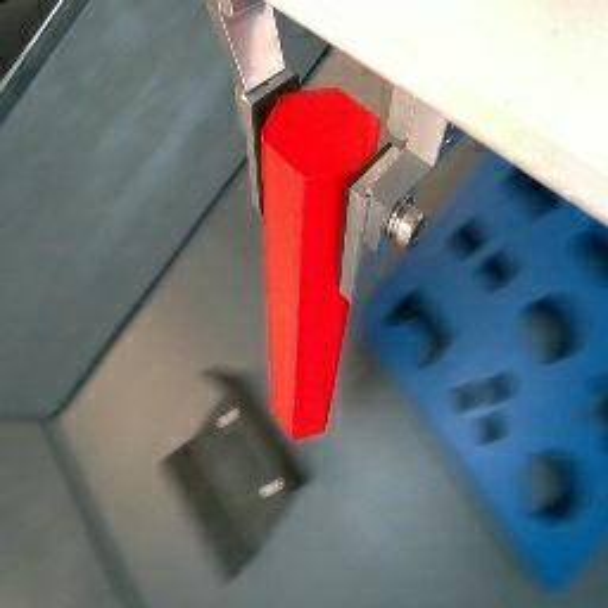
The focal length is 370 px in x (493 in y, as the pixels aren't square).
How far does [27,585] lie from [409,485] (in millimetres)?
416

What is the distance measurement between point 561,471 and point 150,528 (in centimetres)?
42.6

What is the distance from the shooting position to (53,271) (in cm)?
44.5

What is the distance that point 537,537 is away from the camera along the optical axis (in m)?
0.293

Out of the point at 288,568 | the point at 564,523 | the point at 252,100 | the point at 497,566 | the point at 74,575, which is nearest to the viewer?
the point at 252,100

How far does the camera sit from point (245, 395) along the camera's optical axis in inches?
16.65

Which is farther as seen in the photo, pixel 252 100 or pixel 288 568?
pixel 288 568

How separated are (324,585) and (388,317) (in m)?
0.214

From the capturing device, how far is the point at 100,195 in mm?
440

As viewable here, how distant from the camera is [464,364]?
32.8 cm

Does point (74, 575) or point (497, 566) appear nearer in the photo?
point (497, 566)

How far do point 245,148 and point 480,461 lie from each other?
0.372 meters

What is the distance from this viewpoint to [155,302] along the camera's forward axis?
48.0 centimetres

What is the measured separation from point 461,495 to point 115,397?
411 millimetres

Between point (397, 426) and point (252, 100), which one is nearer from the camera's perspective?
point (252, 100)

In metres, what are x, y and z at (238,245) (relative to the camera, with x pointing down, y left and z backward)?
(-0.054, 0.073, -0.463)

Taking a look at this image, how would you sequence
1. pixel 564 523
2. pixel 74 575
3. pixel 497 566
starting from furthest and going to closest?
pixel 74 575 > pixel 497 566 > pixel 564 523

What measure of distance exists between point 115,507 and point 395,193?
471 millimetres

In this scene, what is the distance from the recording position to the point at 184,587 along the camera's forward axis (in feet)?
1.339

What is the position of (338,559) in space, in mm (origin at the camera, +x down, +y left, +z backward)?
(194, -42, -373)

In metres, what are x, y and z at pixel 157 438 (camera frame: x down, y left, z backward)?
(0.122, 0.169, -0.447)

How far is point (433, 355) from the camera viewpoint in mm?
356

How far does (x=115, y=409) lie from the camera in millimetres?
469
